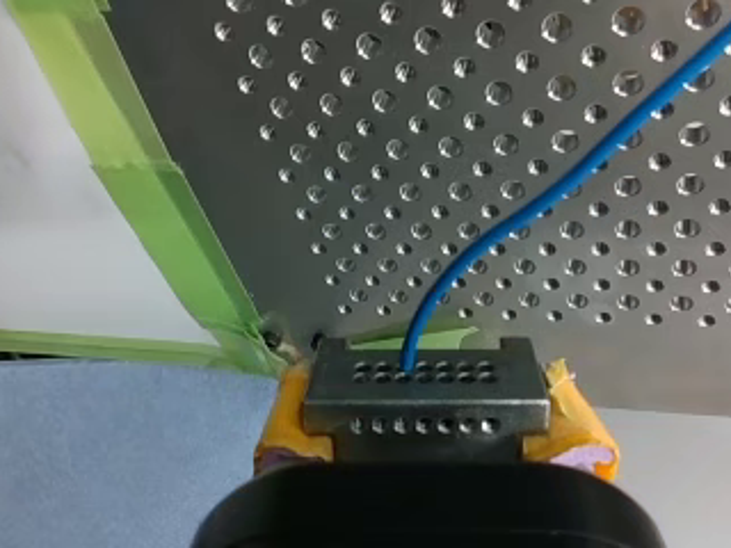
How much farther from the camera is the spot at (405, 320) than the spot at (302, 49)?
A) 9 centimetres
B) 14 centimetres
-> A
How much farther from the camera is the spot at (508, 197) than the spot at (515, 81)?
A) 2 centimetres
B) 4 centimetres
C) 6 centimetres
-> B
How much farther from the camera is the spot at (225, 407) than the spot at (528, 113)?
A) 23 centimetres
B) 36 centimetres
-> A
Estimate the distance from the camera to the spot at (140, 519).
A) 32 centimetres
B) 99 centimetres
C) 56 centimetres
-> C
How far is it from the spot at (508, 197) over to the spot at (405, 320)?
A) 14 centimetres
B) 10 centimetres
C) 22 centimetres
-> B
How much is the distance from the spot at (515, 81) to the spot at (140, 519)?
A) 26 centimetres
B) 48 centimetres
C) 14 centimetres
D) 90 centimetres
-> B
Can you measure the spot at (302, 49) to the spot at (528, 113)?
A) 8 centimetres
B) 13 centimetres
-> A
